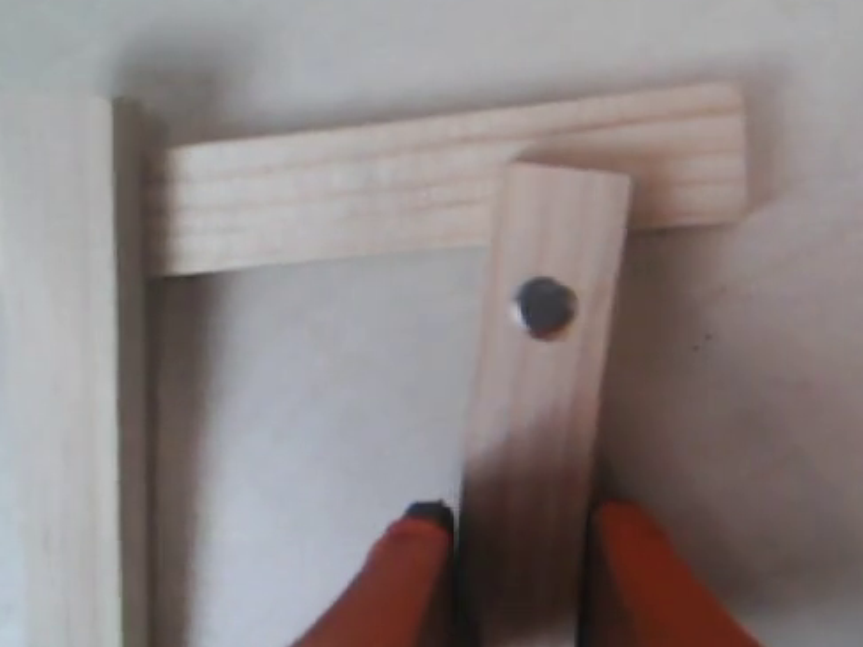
which way from the gripper is the plain stick seen at (x=319, y=195) in the image, left or right?
Answer:
left
Left or right: which way does the holed wooden stick seen at (x=543, y=387) travel to reach the plain stick seen at (x=319, y=195) in this shot?
Answer:
left
Relative to the plain stick seen at (x=319, y=195), is the holed wooden stick seen at (x=543, y=387) up or down in the image?
Answer:
down
